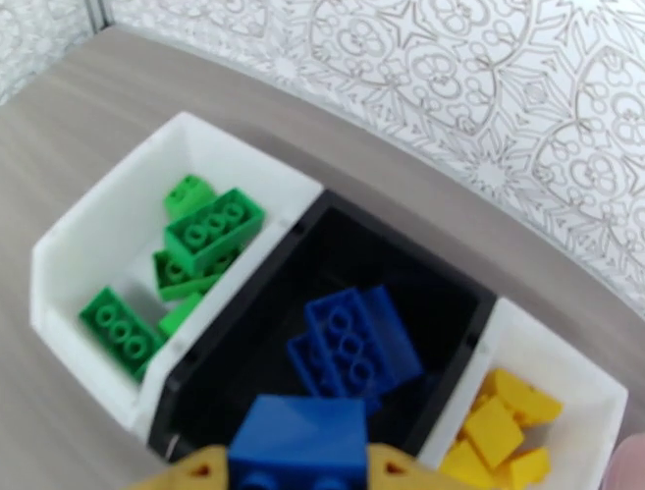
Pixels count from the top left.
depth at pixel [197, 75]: 41.4 cm.
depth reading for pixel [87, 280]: 25.6 cm.
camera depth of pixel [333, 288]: 29.4 cm.
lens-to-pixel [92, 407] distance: 23.3 cm.
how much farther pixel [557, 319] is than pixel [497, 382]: 6.6 cm.
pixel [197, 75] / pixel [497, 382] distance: 41.3 cm.
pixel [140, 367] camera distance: 22.8 cm.
